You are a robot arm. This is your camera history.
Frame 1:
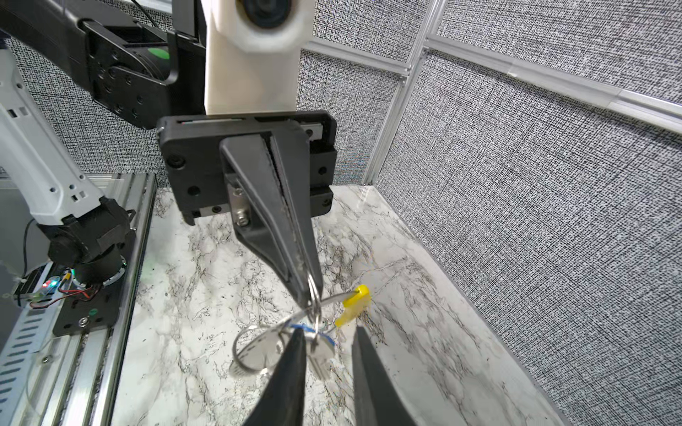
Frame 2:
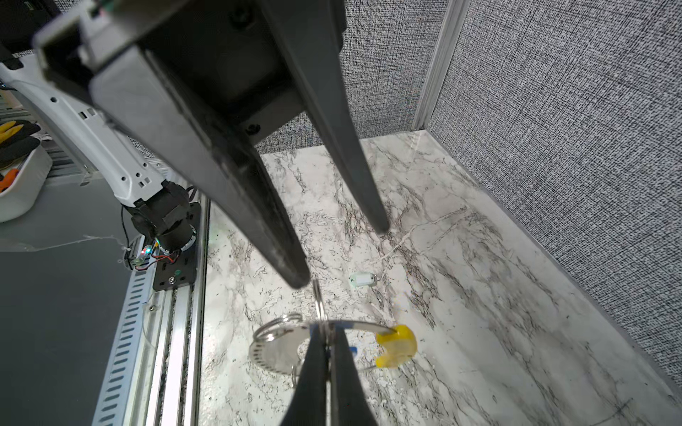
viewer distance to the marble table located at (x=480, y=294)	18.1 in
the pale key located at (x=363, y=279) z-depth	18.6 in
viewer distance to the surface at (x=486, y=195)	25.0 in
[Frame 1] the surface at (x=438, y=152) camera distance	28.5 in
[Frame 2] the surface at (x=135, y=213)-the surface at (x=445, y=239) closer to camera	the surface at (x=135, y=213)
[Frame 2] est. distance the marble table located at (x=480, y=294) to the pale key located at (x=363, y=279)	8.9 in
